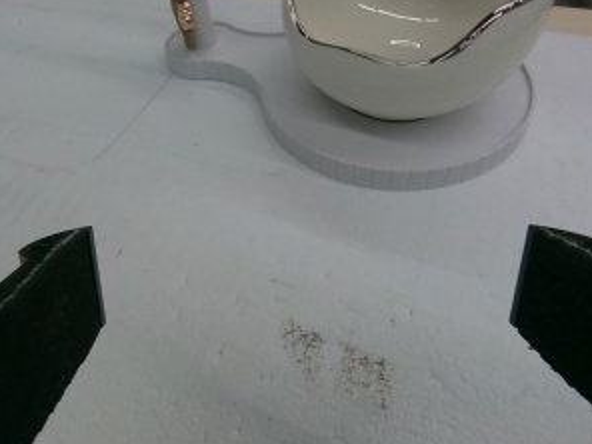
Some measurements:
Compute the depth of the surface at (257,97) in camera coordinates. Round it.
The range from the camera to the surface at (257,97) is 12 inches.
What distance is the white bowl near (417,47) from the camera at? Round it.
The white bowl near (417,47) sits 11 inches from the camera.
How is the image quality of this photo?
Slightly soft and grainy, with dim, cool lighting.
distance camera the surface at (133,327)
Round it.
In this image, the depth of the surface at (133,327) is roughly 8 inches.
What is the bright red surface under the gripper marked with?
The surface is white, not red; it has small dark specks.
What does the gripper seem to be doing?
Unclear; it's open and empty over the white surface.
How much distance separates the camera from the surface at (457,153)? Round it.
Judging by eye, the surface at (457,153) is 10 inches from the camera.
